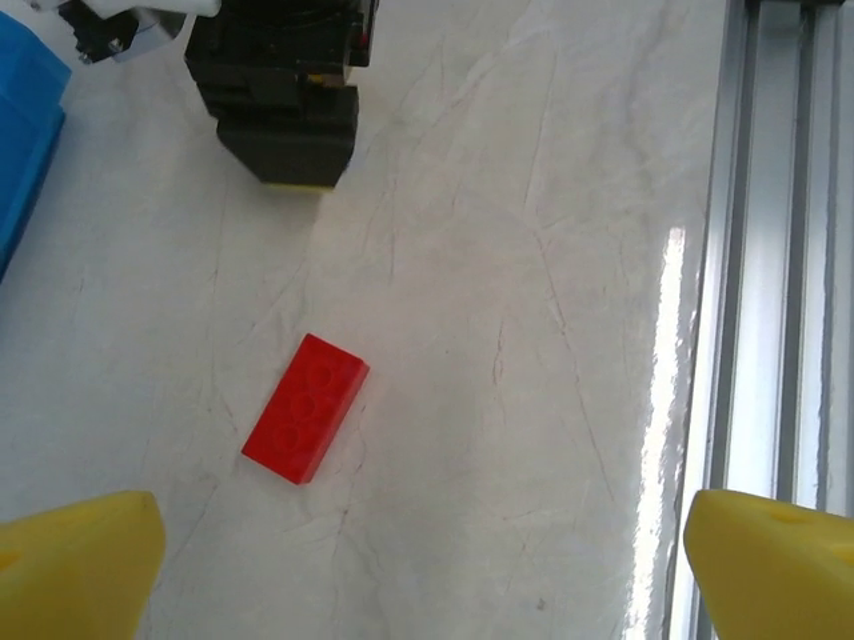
How far left or right of the fingertips is the lone red brick?
Answer:
left: 2.1 in
Is the metal rail less than 4.4 in from where the fingers end? Write 1 for yes and 0 for no.
Answer:
0
If the end effector travels 2 in straight along where it's pointed, does it stop short of the lone red brick? Write 1 for yes and 0 for no.
Answer:
1
